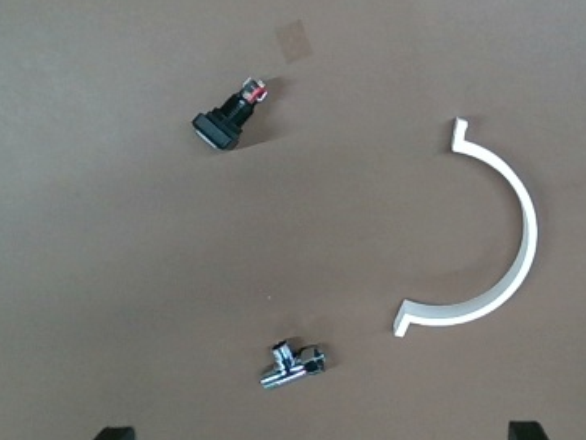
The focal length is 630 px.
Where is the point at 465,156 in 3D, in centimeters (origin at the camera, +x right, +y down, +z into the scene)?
(14.2, -5.3, 50.4)

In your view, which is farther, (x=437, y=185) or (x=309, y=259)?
(x=309, y=259)

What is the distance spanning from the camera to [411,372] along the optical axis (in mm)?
561

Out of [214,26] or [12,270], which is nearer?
[214,26]

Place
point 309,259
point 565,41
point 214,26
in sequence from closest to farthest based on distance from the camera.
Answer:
1. point 565,41
2. point 214,26
3. point 309,259

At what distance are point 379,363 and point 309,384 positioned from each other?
0.068 m

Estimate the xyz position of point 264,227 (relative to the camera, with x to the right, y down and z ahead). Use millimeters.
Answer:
(-23, 6, 549)

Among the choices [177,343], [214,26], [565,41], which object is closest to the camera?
[565,41]

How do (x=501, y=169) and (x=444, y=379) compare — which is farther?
(x=444, y=379)

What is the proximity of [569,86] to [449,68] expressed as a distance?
9.7cm

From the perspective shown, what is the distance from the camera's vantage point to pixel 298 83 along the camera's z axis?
51.2 centimetres

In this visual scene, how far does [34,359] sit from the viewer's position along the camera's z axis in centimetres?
62.1

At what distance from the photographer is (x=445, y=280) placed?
0.534 metres

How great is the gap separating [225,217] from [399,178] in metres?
0.153

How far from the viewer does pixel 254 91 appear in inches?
19.65

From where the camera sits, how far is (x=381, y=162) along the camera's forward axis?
20.36 inches

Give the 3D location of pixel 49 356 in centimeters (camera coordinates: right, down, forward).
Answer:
(-22.5, 12.7, 61.7)

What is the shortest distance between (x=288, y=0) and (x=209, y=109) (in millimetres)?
110

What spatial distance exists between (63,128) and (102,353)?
20.9cm

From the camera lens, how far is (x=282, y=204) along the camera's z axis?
541 millimetres

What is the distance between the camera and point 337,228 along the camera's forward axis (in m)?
0.538

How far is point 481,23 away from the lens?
475 mm

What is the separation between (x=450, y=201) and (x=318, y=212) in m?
0.113
